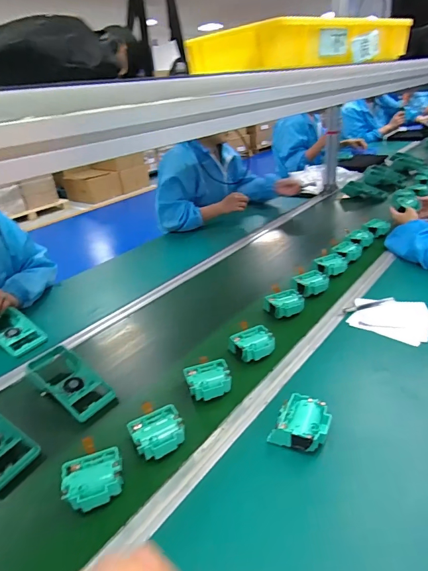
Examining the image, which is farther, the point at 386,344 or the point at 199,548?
the point at 386,344

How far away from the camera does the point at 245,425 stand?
590 millimetres

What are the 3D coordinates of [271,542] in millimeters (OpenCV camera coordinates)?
(75, 332, 486)

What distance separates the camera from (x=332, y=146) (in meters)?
1.64

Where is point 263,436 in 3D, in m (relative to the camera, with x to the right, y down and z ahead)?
(0.075, 0.229, 0.571)

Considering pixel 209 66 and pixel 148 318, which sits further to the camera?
pixel 148 318

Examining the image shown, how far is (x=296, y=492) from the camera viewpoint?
1.706 ft

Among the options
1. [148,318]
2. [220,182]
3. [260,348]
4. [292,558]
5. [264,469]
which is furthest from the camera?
[148,318]

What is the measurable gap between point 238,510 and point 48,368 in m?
0.52

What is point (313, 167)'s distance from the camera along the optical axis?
6.301ft

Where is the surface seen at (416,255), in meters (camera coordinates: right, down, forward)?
(0.552, -0.082, 1.026)

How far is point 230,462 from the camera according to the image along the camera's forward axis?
1.784 feet

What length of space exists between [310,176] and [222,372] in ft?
4.76

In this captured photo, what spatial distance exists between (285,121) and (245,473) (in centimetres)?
217.1

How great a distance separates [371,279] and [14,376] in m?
0.87

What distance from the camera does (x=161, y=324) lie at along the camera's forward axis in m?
2.23

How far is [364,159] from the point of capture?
7.441 ft

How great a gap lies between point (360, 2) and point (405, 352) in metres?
1.81

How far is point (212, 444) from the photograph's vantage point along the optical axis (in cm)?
57.0

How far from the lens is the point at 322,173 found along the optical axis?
1.77 metres

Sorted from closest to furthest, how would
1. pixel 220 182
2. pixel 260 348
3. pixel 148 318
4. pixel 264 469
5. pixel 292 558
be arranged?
pixel 292 558 → pixel 264 469 → pixel 260 348 → pixel 220 182 → pixel 148 318

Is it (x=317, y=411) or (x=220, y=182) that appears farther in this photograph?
(x=220, y=182)
